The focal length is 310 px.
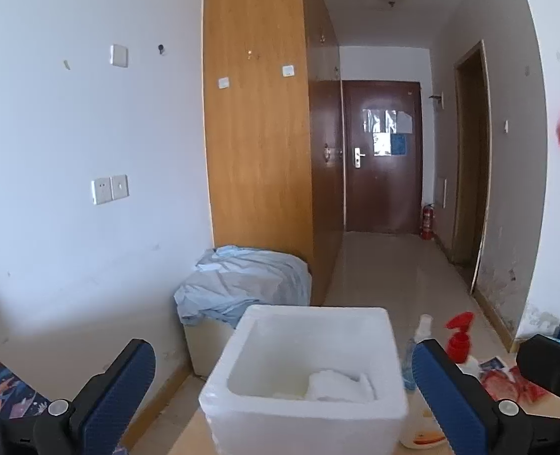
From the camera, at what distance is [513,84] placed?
1.315 metres

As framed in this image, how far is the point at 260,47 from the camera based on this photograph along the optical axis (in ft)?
4.693

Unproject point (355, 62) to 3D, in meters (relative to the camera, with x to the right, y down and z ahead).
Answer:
(0.956, -2.153, 3.494)

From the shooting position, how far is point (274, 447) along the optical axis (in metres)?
0.217

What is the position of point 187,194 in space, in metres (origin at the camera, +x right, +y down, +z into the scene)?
(-0.462, -0.170, 1.487)

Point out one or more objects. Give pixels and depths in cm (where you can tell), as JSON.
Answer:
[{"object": "pump bottle", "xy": [460, 344], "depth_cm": 25.3}, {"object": "blue cloth", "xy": [246, 284], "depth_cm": 136.3}, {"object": "white soft cloth", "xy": [341, 386], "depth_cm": 33.2}, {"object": "white foam box", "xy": [306, 434], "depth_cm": 20.5}, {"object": "clear spray bottle", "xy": [409, 373]}]

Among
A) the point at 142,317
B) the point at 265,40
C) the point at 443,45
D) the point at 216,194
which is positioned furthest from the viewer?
the point at 443,45

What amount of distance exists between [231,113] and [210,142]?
0.201 m

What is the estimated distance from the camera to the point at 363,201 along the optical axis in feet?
12.808

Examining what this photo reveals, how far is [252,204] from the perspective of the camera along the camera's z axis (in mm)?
1656

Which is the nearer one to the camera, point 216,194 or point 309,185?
point 309,185

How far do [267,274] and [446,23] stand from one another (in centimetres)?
304.8

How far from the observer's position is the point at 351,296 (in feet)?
7.467

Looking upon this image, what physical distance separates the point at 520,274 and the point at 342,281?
148.9 centimetres

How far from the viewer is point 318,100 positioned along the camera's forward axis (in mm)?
1764

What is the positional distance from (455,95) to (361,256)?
1.936 meters

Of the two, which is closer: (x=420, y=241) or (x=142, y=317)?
(x=142, y=317)

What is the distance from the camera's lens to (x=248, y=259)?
5.268ft
